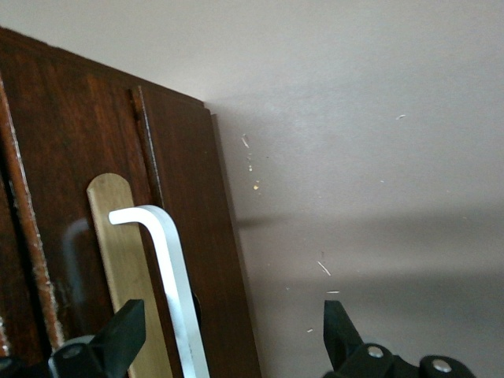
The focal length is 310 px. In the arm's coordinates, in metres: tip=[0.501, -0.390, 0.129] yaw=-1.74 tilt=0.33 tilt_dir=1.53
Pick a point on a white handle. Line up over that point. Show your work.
White handle: pixel (153, 216)
Where the gripper would land: (290, 238)
Error right in the image ≈ -0.036 m
Error up in the image ≈ 0.052 m
Image right, in the arm's axes = (cos(yaw), sin(yaw)) = (cos(-1.74), sin(-1.74)) = (-0.168, -0.986)
Image up, in the arm's axes = (-sin(yaw), cos(yaw)) = (0.986, -0.168)
Move = error right × image right + error up × image up = -0.036 × (-0.168, -0.986) + 0.052 × (0.986, -0.168) = (0.057, 0.027) m
Target = tip + move = (0.501, -0.390) + (0.057, 0.027) = (0.558, -0.363) m
Distance to move = √(0.057² + 0.027²) = 0.063 m
Lined up already (within 0.02 m)? 0.063 ≥ 0.02, so no
